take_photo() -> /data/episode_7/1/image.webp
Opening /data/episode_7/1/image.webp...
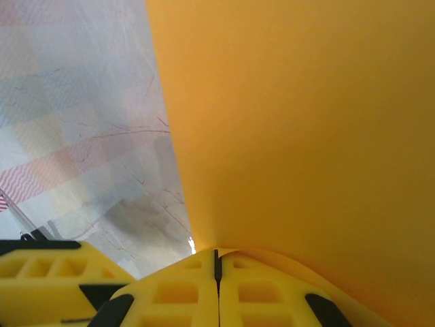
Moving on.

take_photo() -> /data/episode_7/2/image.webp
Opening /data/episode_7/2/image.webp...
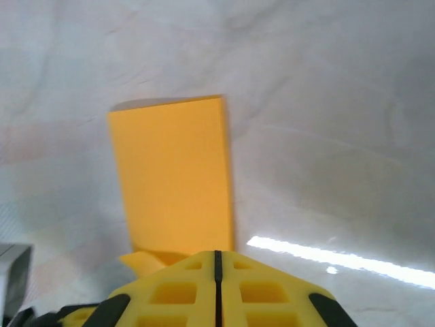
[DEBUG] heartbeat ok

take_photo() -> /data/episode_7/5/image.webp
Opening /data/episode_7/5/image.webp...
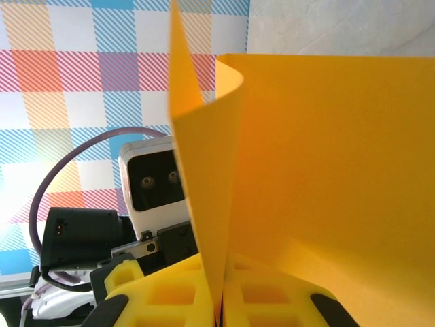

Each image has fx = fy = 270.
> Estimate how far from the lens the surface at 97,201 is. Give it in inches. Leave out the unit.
27.2
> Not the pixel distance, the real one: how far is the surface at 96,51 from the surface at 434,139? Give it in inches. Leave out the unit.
24.3
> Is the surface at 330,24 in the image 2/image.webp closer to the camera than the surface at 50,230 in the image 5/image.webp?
yes
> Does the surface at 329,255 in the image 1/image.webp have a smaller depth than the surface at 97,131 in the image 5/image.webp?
yes
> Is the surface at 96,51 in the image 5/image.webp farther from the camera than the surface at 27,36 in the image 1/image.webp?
yes
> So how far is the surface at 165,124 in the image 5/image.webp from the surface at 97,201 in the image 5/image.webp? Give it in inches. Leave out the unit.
10.5
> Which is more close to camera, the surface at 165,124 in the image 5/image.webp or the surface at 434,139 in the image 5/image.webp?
surface at 434,139 in the image 5/image.webp
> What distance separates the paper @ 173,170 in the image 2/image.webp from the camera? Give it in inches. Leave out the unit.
6.1
